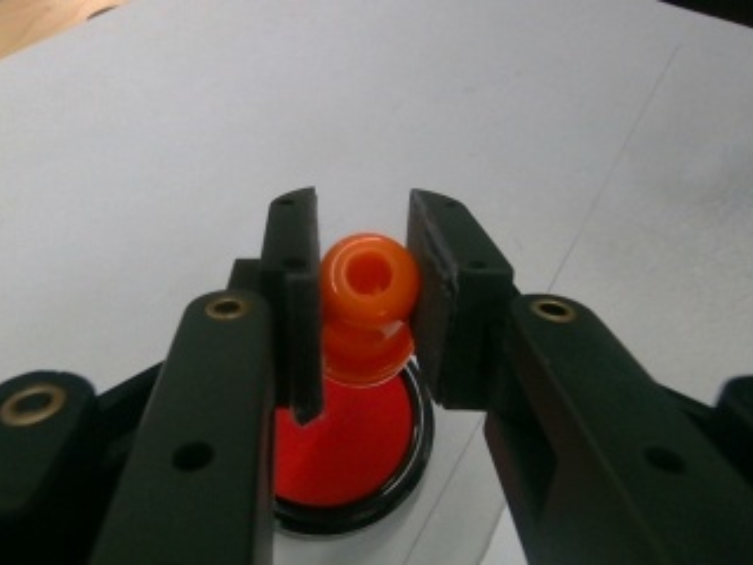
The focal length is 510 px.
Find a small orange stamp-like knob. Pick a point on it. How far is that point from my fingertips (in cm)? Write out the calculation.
Where the fingertips would meet: pixel (349, 260), depth ≈ 10.8 cm
Small orange stamp-like knob: pixel (370, 281), depth ≈ 10.1 cm
Ahead = object depth − fingertip depth = 10.1 − 10.8 = -0.7 cm
Right of the fingertips ≈ 0.4 cm
Down from the fingertips ≈ 0.4 cm
Straight-line distance = √(ahead² + right² + down²) = √((-0.7)² + 0.4² + 0.4²) = 0.9 cm
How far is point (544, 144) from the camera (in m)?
0.258
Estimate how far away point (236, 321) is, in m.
0.072
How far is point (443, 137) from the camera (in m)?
0.256
